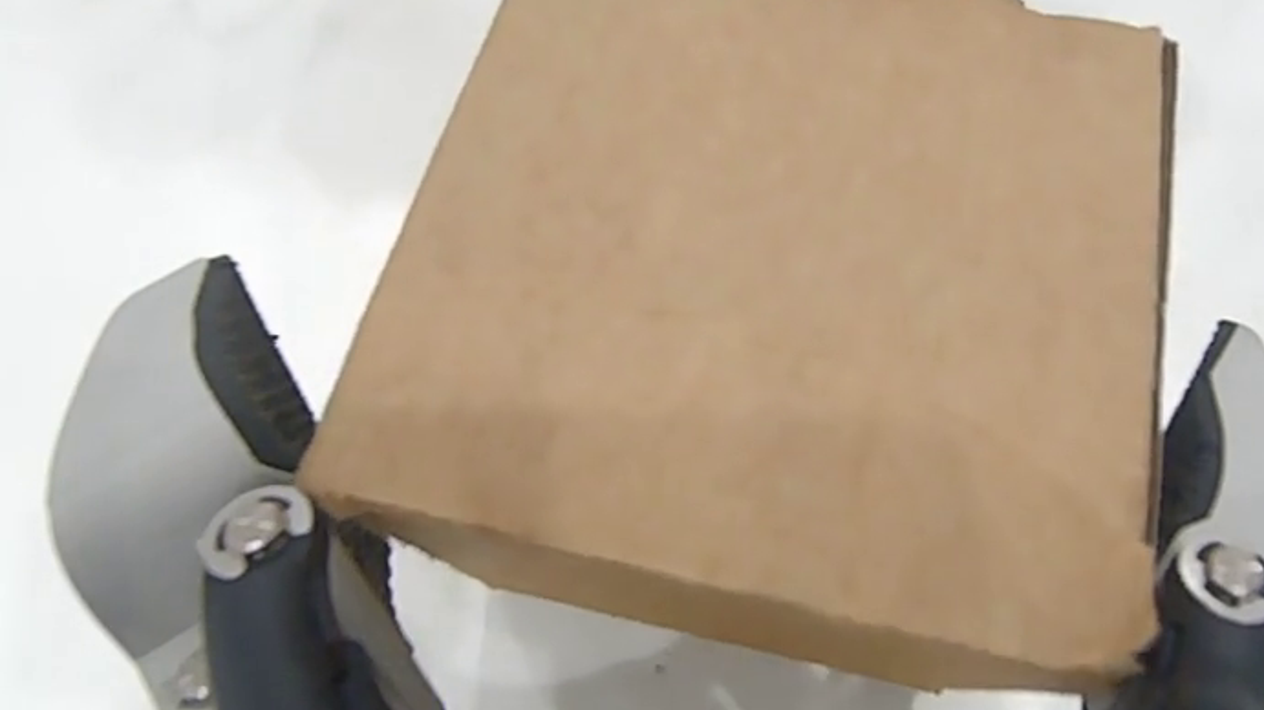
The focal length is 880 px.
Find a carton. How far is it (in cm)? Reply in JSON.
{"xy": [760, 301], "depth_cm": 9.1}
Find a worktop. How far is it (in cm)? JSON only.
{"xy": [10, 77], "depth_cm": 18.9}
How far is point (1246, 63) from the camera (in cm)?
21.9
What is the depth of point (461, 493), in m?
0.081
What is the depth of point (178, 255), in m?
0.176
